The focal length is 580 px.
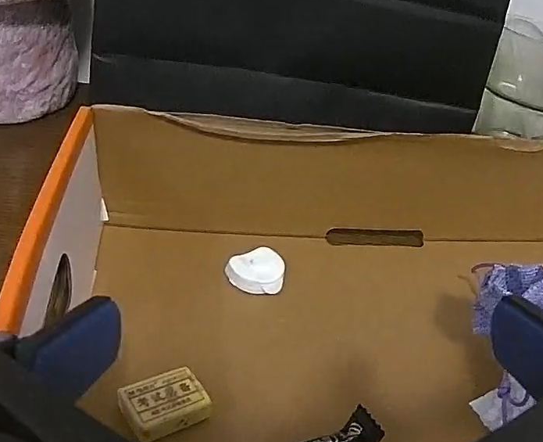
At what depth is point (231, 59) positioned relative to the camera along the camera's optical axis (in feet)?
1.159

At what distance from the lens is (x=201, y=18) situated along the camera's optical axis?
0.338 meters

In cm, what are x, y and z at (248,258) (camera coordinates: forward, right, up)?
(29.3, -1.1, -1.9)

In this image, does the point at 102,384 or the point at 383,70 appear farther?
the point at 383,70

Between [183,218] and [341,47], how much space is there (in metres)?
0.141

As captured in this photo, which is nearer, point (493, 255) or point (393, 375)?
point (393, 375)

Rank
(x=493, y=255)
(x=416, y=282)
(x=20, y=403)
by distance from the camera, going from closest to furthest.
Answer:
(x=20, y=403) → (x=416, y=282) → (x=493, y=255)

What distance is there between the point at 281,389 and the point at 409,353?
0.213 feet

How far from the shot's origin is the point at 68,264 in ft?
0.765

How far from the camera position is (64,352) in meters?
0.116

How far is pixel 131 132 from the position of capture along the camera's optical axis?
283 millimetres

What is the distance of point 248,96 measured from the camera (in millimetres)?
364

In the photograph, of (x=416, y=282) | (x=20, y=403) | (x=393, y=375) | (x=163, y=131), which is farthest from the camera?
(x=416, y=282)

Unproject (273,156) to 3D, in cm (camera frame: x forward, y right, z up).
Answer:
(29.8, 0.1, 3.3)

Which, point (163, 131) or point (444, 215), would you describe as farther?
point (444, 215)

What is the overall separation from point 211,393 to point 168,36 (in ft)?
0.714

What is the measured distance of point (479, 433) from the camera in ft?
0.754

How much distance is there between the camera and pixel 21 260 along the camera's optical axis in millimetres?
180

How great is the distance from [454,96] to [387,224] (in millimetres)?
98

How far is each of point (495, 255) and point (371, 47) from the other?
0.148 m

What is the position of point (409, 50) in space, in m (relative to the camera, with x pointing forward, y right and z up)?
(0.341, 0.084, 0.104)

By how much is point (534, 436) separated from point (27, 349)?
9.0 centimetres

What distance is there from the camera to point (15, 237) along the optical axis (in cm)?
29.7
